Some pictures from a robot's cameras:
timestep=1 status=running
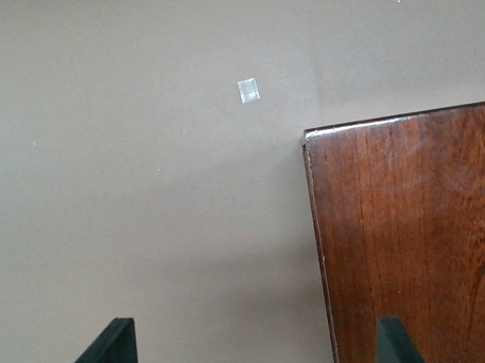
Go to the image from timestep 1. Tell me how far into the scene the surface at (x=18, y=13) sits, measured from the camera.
About 555 mm
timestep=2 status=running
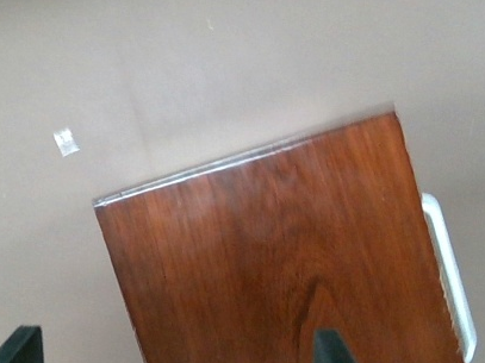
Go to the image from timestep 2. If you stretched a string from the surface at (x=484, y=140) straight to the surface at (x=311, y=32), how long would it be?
About 246 mm
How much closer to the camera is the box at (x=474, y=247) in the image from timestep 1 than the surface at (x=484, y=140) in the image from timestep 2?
266 mm
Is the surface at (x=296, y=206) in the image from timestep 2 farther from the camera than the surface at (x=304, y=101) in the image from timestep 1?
No
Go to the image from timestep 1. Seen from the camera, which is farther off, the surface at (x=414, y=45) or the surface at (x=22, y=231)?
The surface at (x=22, y=231)
